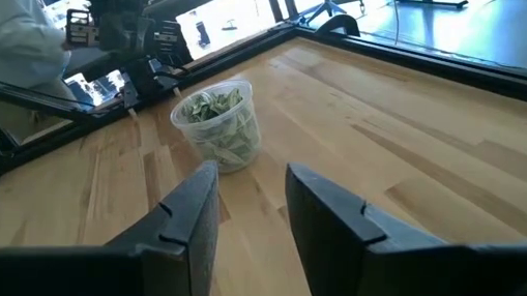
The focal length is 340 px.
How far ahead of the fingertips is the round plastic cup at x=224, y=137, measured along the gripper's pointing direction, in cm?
26 centimeters
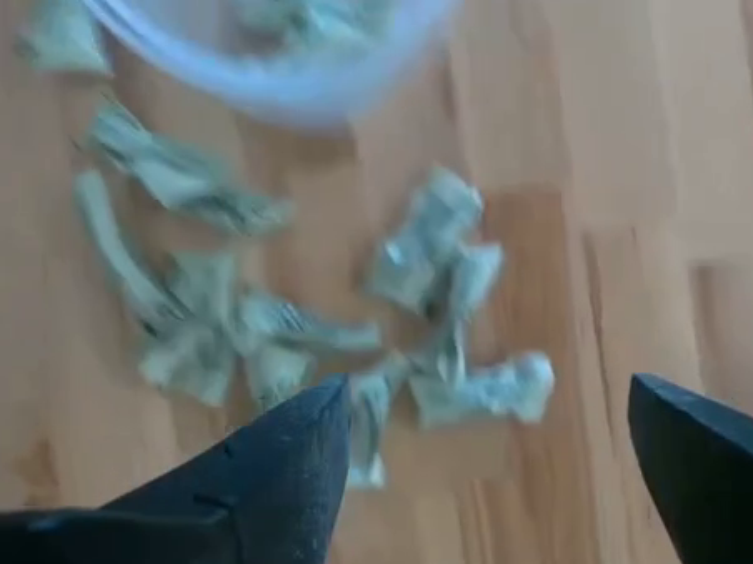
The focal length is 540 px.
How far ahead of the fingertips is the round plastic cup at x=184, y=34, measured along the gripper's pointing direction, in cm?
13 centimeters
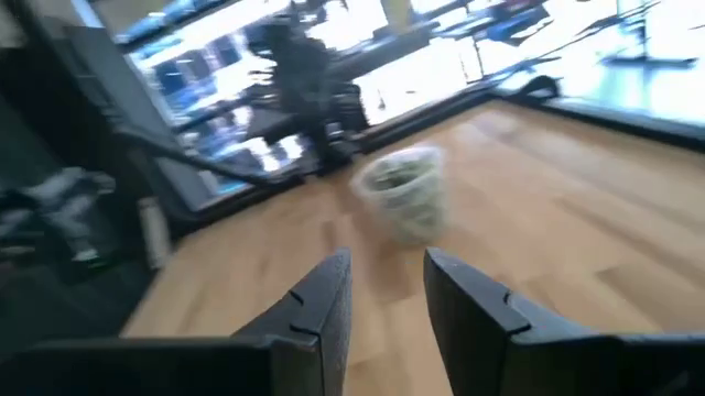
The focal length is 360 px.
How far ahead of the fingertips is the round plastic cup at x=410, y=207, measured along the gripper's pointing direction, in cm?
26 centimeters
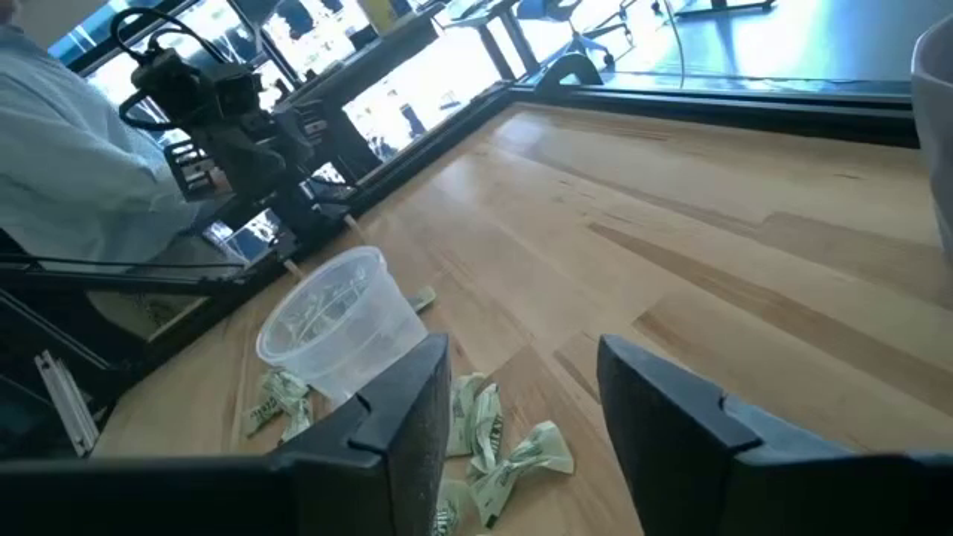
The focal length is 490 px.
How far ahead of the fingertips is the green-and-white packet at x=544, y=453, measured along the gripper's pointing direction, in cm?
10 centimeters
